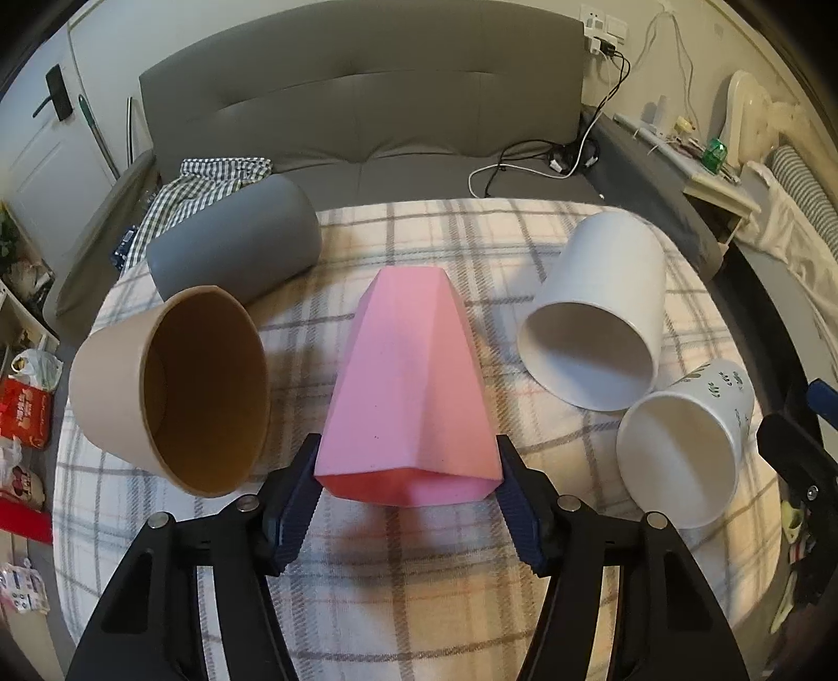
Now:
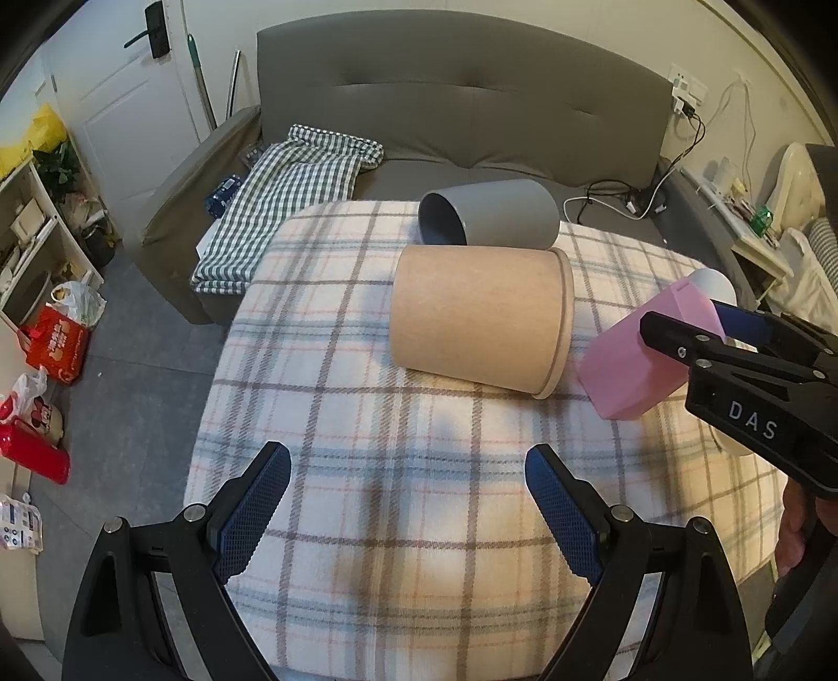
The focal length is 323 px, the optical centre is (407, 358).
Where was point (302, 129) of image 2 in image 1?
[192, 162]
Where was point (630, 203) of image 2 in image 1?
[554, 161]
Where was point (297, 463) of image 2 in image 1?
[94, 536]
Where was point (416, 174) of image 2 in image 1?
[303, 182]
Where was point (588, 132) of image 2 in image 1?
[490, 94]
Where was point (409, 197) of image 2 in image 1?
hidden
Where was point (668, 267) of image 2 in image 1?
[560, 226]
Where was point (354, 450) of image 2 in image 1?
[119, 529]
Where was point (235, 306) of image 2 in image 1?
hidden
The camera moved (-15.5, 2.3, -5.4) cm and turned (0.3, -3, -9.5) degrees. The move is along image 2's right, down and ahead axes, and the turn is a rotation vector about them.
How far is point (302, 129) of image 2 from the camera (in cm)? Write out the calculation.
Match in image 1: (192, 162)
Lens distortion: too large to triangulate
Estimated depth ≈ 65.4 cm
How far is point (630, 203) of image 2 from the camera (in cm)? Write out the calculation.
Match in image 1: (554, 161)
Lens distortion: too large to triangulate
Estimated depth ≈ 66.9 cm
